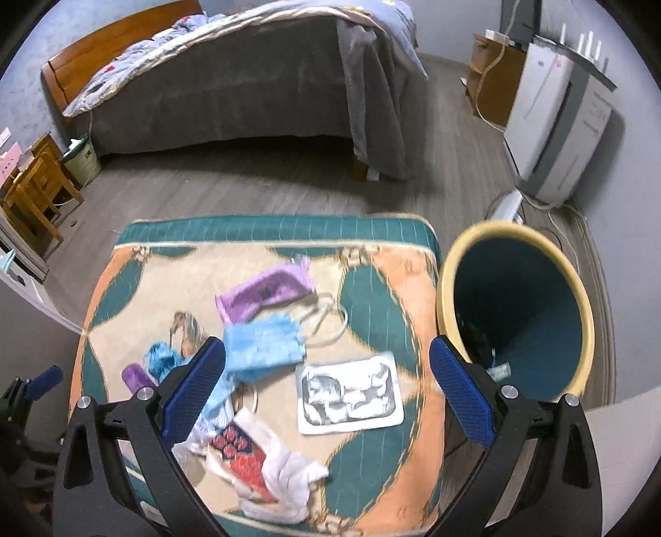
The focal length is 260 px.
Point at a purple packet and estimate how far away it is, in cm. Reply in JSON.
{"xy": [265, 291], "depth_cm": 27.0}
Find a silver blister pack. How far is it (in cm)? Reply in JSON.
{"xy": [349, 394], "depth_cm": 21.3}
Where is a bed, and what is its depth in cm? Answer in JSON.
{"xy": [231, 81], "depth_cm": 54.4}
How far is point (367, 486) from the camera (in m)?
0.166
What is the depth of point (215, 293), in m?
0.291
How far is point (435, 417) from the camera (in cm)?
19.7
